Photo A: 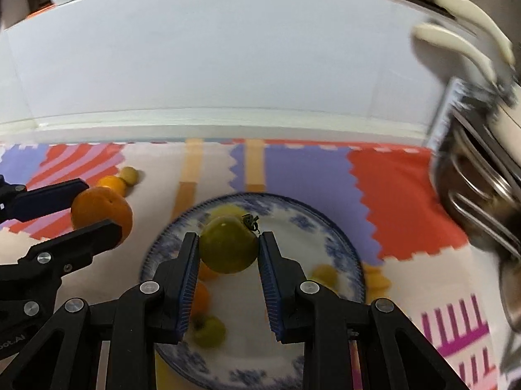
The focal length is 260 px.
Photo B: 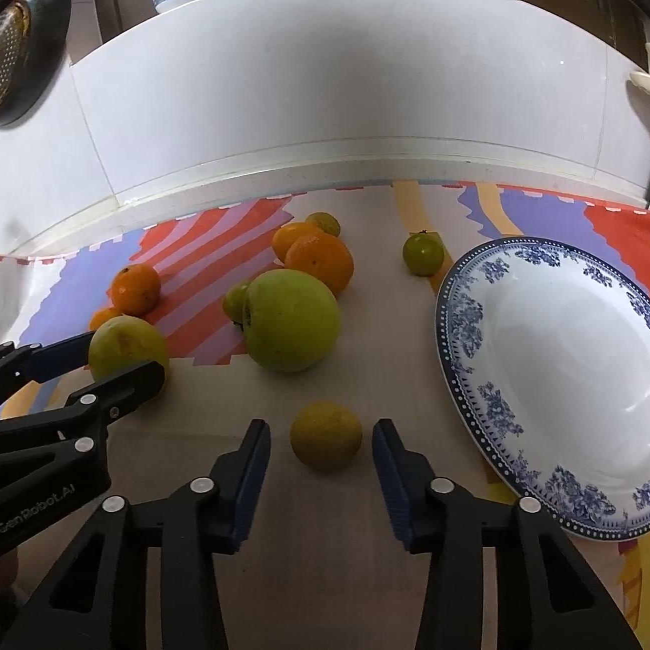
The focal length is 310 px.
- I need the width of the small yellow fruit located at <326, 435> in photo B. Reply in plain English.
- Something like 2.8 cm.
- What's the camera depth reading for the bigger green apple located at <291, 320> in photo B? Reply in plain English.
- Approximately 12.9 cm.
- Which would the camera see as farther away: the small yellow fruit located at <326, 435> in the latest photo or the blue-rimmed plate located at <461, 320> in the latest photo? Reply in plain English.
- The blue-rimmed plate, I'd say.
